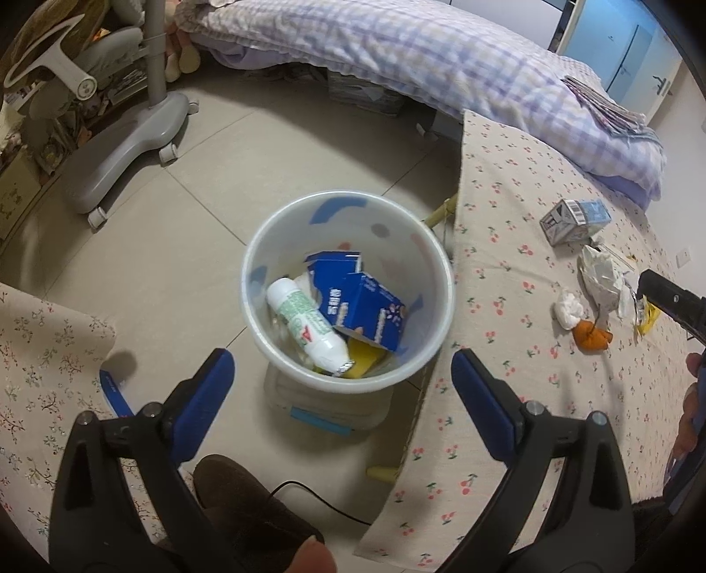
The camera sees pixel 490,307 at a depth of 8.3 inches.
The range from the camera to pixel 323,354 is 9.5 inches.
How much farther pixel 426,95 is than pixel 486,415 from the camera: 15.9 inches.
